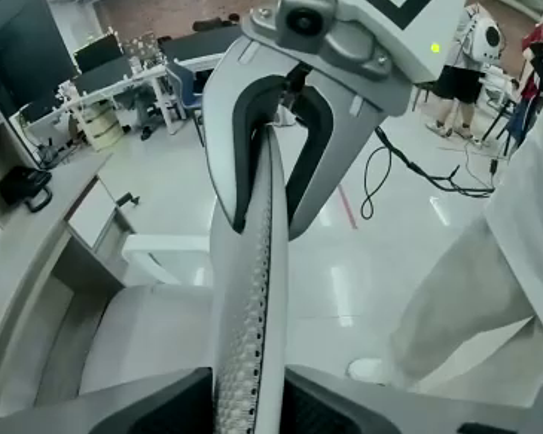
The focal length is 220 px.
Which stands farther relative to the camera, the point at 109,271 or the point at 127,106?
the point at 127,106

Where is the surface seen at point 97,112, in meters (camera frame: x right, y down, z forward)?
(-2.191, -1.468, 2.362)

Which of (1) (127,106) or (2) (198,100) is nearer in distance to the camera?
(2) (198,100)

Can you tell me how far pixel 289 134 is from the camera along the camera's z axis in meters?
2.23

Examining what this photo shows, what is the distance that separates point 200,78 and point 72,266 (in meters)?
2.33

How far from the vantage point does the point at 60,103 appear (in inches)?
83.12

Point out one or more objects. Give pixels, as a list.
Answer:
- backrest [246, 320]

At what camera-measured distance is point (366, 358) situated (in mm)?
765

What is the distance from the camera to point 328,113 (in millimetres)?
128

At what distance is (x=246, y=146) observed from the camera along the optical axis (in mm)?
126

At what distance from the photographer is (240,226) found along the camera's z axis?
12.7cm

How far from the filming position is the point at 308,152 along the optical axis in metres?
0.14

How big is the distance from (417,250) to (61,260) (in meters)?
1.67

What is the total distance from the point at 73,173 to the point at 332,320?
116.6cm

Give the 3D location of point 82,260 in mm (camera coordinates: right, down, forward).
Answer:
(-636, 128, 595)

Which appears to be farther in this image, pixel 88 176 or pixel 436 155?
pixel 436 155

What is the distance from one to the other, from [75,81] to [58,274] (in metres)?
2.72

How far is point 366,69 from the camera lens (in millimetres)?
113
